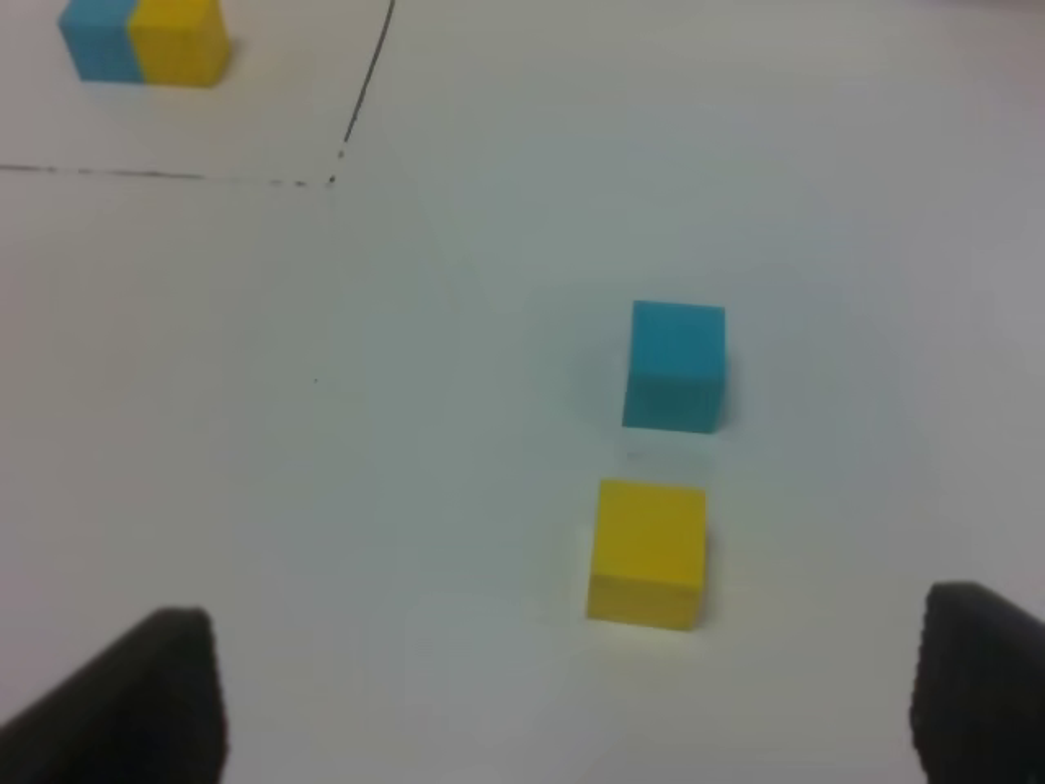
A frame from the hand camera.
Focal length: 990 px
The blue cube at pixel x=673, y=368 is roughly 0.039 metres across.
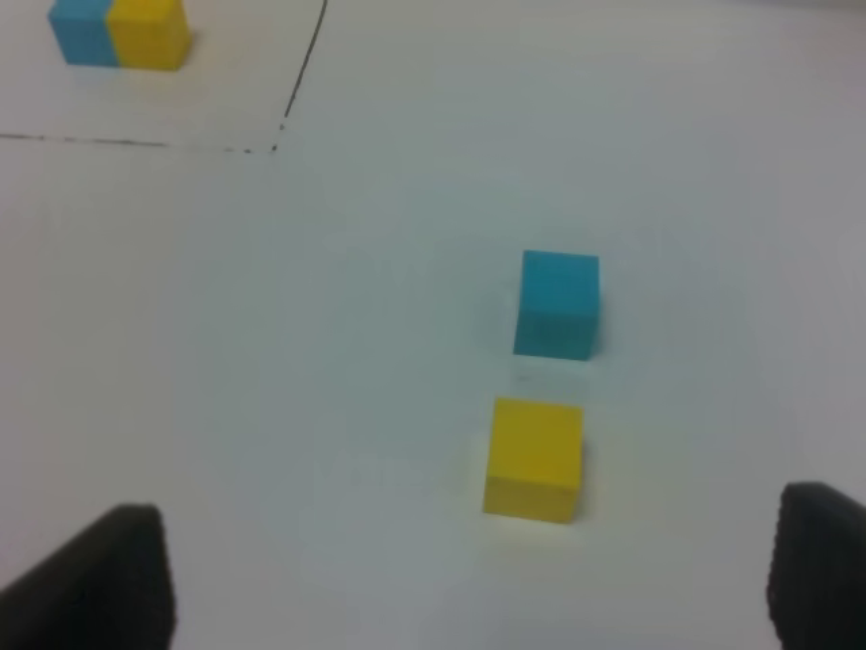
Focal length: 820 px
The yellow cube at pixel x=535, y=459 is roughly 0.040 metres across.
